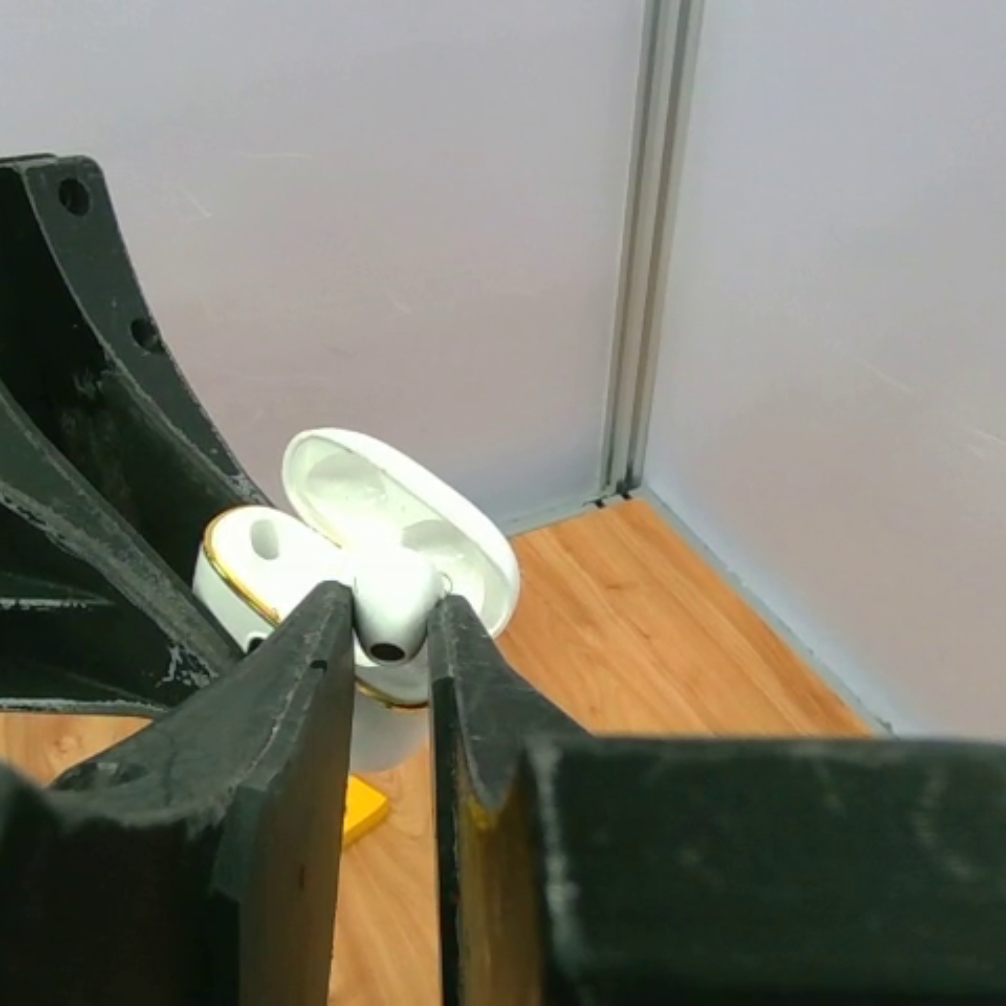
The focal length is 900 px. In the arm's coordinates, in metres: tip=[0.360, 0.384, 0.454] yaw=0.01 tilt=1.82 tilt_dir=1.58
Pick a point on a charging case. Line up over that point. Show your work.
Charging case: at (372, 501)
Where the gripper would land: (391, 606)
Gap right in the image ≈ -0.004 m
Gap up in the image ≈ 0.023 m
Image right, in the arm's axes = (cos(yaw), sin(yaw)) = (cos(0.01), sin(0.01)) = (1.000, 0.010)
Image up, in the arm's axes = (-sin(yaw), cos(yaw)) = (-0.010, 1.000)
Move = gap right * image right + gap up * image up = -0.004 * (1.000, 0.010) + 0.023 * (-0.010, 1.000) = (-0.004, 0.023) m
Goal = tip + move = (0.360, 0.384) + (-0.004, 0.023) = (0.356, 0.407) m
Distance to move = sqrt((-0.004)^2 + 0.023^2) = 0.023 m
Lined up already (within 0.02 m)? 0.023 >= 0.02, so no
